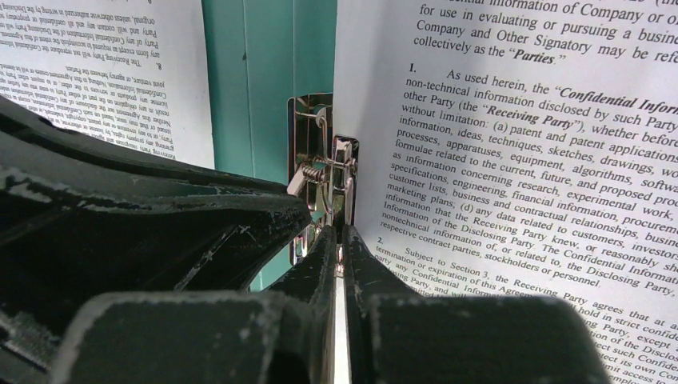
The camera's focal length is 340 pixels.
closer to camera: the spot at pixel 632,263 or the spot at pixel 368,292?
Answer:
The spot at pixel 368,292.
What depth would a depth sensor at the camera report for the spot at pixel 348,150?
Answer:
0.137 m.
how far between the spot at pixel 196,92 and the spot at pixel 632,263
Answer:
0.187 m.
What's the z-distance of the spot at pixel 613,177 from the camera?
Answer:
0.114 m.
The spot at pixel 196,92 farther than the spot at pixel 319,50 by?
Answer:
0.025 m.
